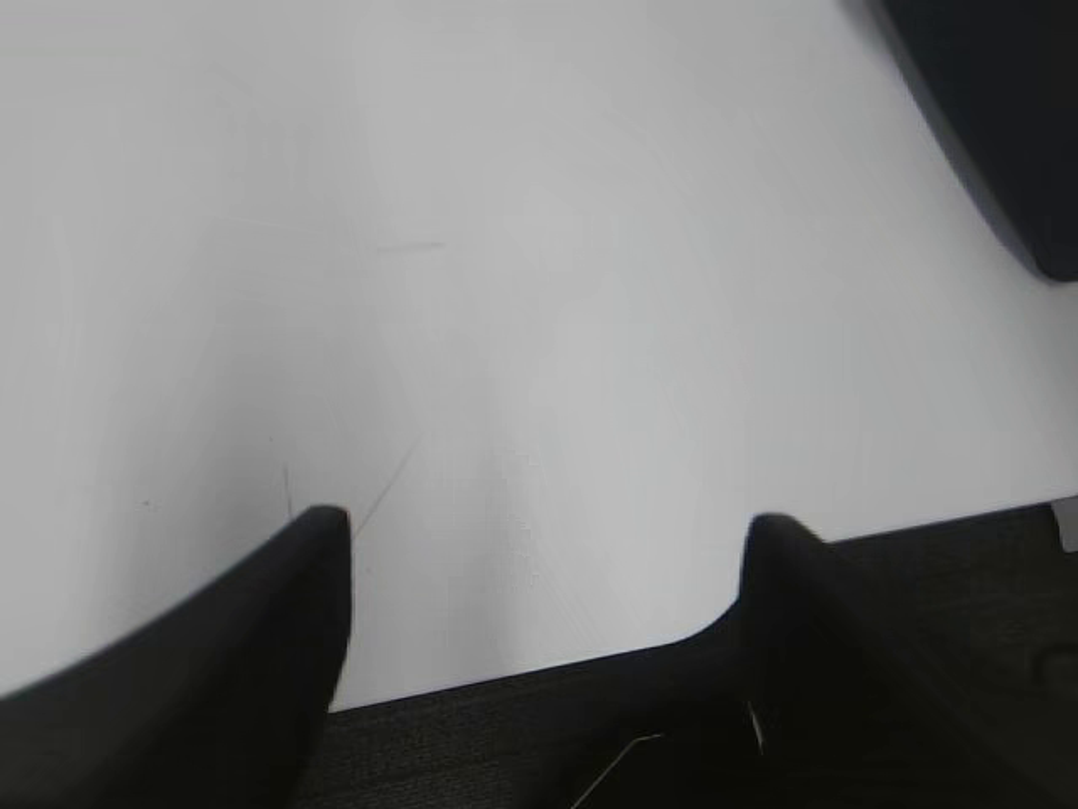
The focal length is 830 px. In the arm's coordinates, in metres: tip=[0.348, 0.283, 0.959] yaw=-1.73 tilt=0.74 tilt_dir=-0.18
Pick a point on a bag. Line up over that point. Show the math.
Bag: pixel (994, 101)
Going straight down, the gripper lands at: (540, 671)
Offset right in the picture ≈ 0.214 m
Offset up in the picture ≈ 0.256 m
Picture right, in the arm's axes = (cos(yaw), sin(yaw)) = (cos(-1.73), sin(-1.73)) = (-0.159, -0.987)
Picture up, in the arm's axes = (-sin(yaw), cos(yaw)) = (0.987, -0.159)
Move = offset right × picture right + offset up × picture up = 0.214 × (-0.159, -0.987) + 0.256 × (0.987, -0.159) = (0.219, -0.252) m
Goal = tip + move = (0.348, 0.283) + (0.219, -0.252) = (0.567, 0.031) m
Distance to move = √(0.219² + (-0.252)²) = 0.334 m
Already lined up (within 0.02 m)? 0.334 ≥ 0.02, so no
